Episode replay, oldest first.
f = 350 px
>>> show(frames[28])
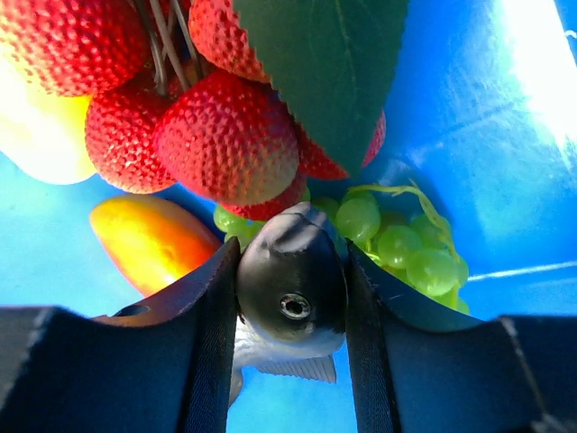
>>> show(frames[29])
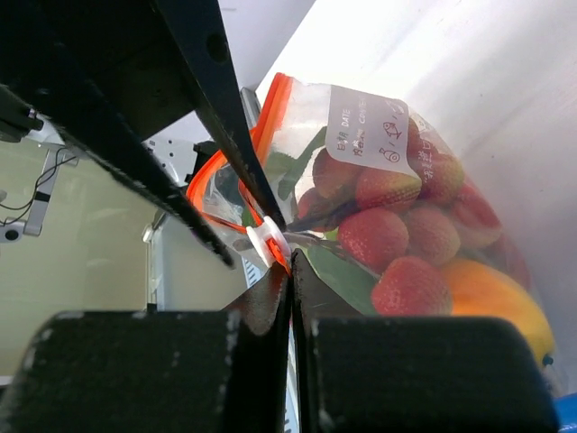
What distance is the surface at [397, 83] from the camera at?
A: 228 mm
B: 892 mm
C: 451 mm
C
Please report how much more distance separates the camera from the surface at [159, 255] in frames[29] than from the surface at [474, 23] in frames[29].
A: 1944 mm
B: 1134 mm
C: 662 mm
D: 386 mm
C
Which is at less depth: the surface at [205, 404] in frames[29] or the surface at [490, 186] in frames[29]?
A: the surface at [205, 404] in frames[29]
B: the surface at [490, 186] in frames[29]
A
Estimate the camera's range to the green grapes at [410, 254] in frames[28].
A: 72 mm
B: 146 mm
B
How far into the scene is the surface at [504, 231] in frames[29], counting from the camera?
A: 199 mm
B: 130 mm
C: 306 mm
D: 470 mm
C
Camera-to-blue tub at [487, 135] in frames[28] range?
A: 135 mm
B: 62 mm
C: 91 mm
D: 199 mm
A
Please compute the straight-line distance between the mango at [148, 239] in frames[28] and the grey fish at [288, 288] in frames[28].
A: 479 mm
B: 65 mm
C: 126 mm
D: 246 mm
C
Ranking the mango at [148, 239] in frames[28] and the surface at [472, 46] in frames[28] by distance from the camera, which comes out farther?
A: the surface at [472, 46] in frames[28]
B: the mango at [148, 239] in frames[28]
B
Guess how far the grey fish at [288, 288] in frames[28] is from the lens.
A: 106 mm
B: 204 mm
A
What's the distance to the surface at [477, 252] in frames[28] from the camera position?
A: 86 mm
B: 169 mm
B
